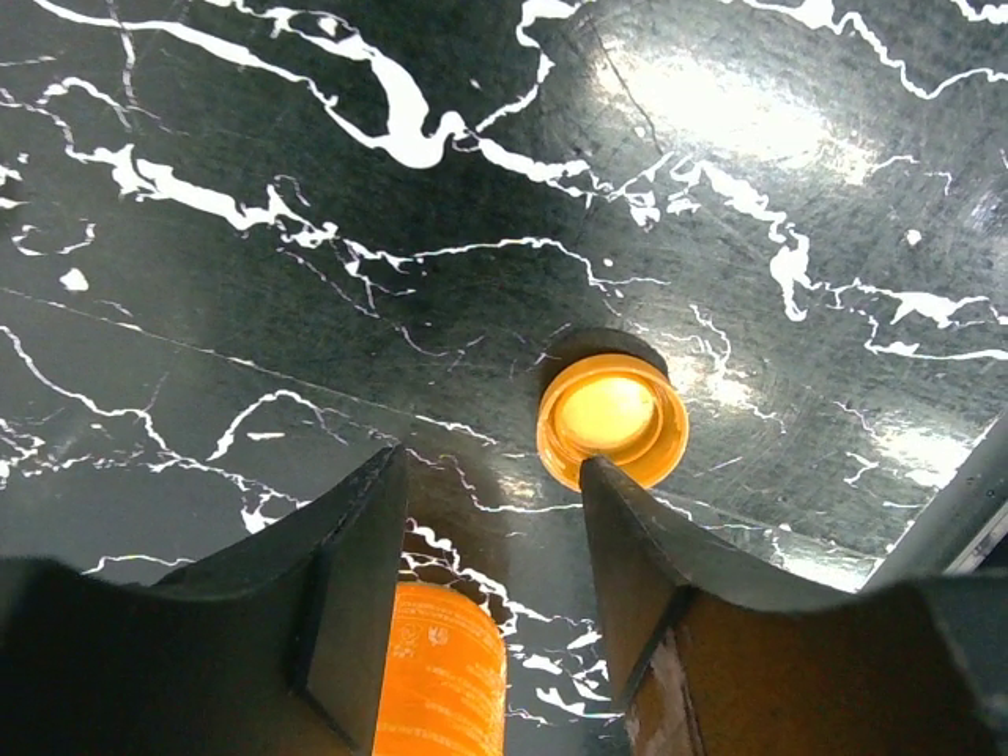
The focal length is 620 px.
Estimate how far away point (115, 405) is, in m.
0.182
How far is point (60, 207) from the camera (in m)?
0.155
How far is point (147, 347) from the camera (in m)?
0.172
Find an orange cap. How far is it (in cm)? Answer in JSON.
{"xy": [610, 405], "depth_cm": 17.4}
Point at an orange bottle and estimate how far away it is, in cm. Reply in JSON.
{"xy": [446, 662], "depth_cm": 18.1}
